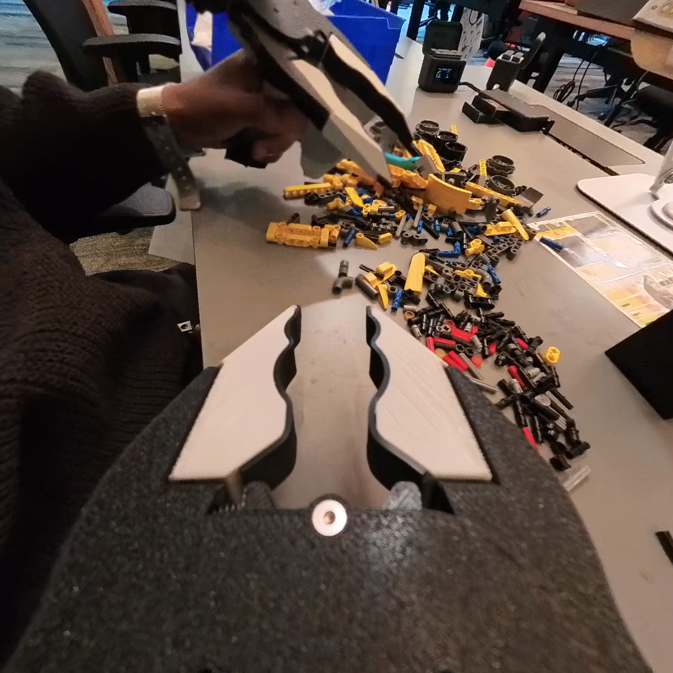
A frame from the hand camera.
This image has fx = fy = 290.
Out of the point at (127, 116) and the point at (565, 213), the one further from the camera is the point at (565, 213).
From the lens, the point at (90, 98) is about 23.3 centimetres away.
Looking at the point at (347, 454) and the point at (375, 292), the one further back is the point at (375, 292).
